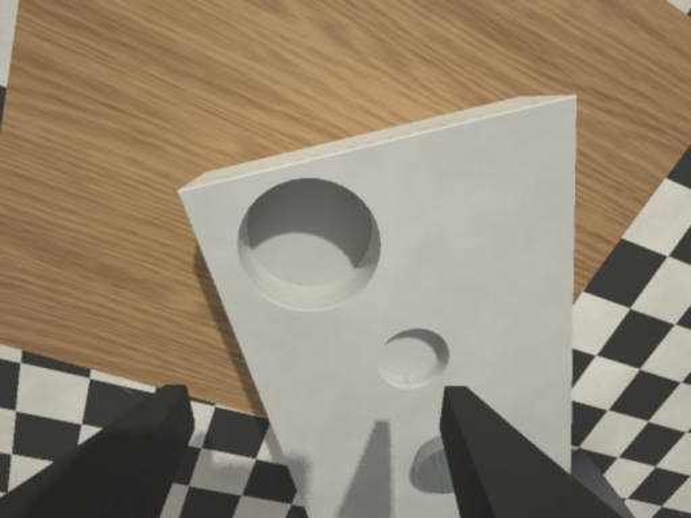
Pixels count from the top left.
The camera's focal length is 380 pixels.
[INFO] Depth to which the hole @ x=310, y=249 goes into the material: 2 cm
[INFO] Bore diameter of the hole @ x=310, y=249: 5 cm
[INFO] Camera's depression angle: 67°
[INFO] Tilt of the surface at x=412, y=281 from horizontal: 0°
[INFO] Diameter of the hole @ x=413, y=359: 3 cm
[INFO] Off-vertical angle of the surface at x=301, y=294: 0°
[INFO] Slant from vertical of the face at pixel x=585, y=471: 6°
